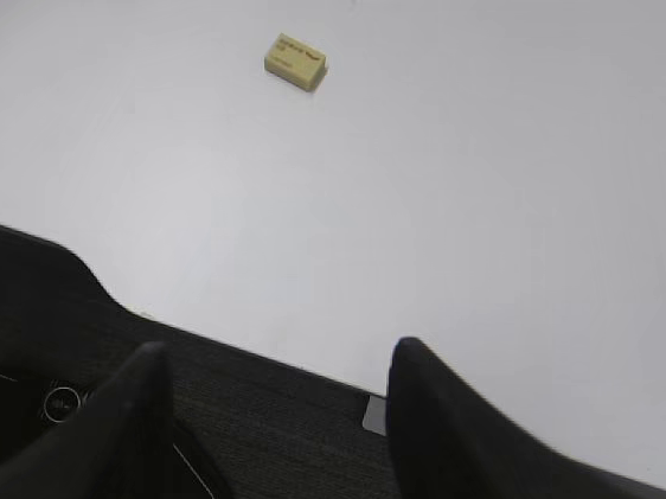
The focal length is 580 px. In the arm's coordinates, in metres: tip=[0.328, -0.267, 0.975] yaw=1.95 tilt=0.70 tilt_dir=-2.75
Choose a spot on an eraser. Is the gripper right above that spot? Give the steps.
Eraser: at (293, 59)
Going straight down, the gripper lands at: (281, 420)
Offset right in the image ~ 0.009 m
Offset up in the image ~ 0.202 m
Image right, in the arm's axes = (cos(yaw), sin(yaw)) = (cos(1.95), sin(1.95)) = (-0.370, 0.929)
Image up, in the arm's axes = (-sin(yaw), cos(yaw)) = (-0.929, -0.370)
Move = offset right * image right + offset up * image up = 0.009 * (-0.370, 0.929) + 0.202 * (-0.929, -0.370) = (-0.191, -0.066) m
Target = tip + move = (0.328, -0.267) + (-0.191, -0.066) = (0.137, -0.333) m
Distance to move = sqrt((-0.191)**2 + (-0.066)**2) = 0.202 m
Lined up (within 0.02 m)? 0.202 >= 0.02, so no
